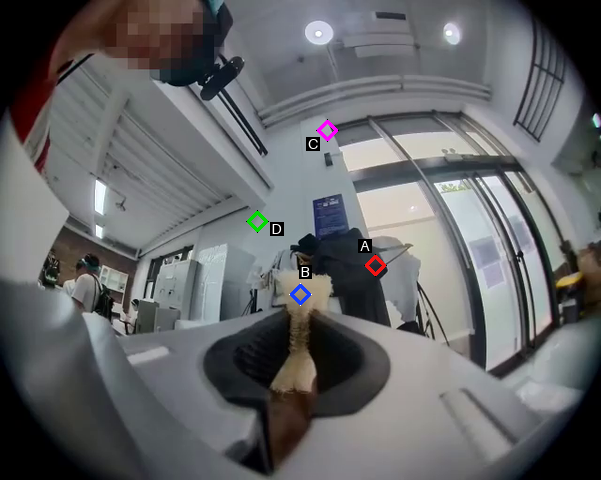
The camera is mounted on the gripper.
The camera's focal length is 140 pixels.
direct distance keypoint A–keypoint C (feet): 8.1
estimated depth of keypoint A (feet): 1.9
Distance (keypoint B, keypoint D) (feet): 5.4
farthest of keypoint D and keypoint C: keypoint C
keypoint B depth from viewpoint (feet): 0.3
